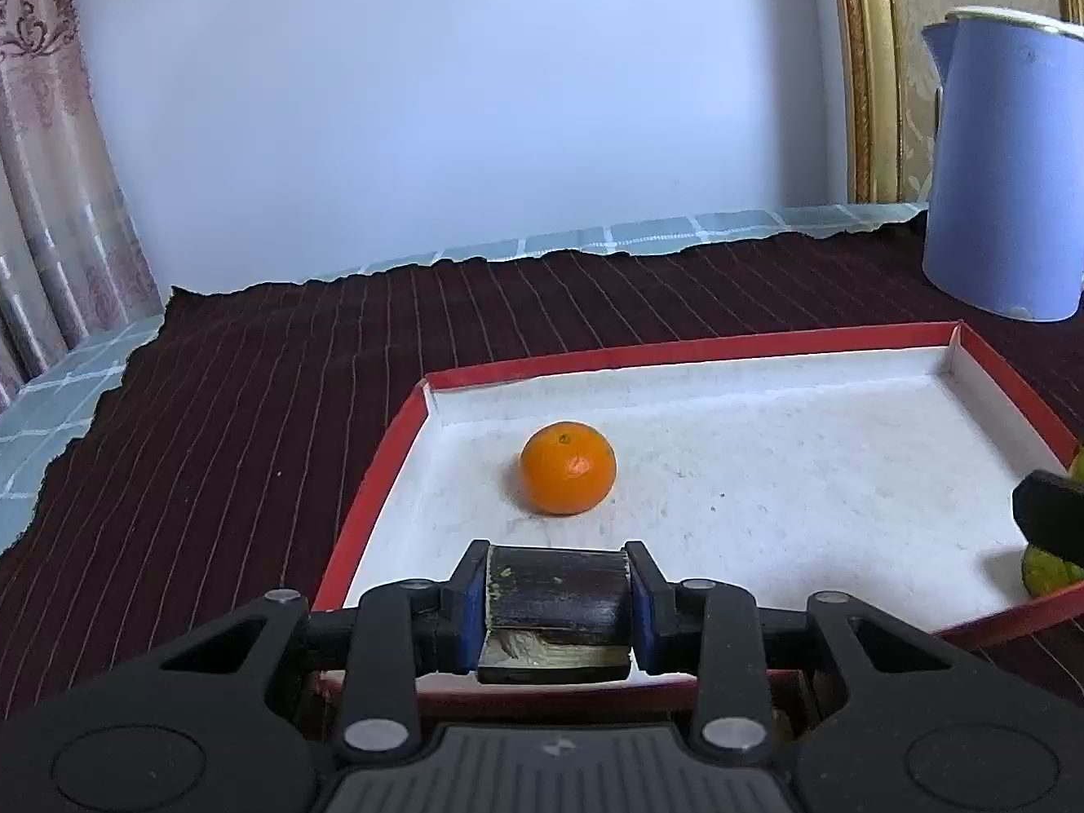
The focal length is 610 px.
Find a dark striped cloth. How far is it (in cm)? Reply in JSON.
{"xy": [206, 490], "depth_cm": 32.1}
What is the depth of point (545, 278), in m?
0.500
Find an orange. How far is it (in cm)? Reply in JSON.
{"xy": [569, 464], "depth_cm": 25.4}
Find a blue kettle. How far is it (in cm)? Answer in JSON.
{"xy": [1018, 218], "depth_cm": 32.5}
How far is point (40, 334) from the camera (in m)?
0.698
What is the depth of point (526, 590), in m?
0.122
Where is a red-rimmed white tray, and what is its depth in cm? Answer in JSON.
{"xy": [859, 460], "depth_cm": 26.3}
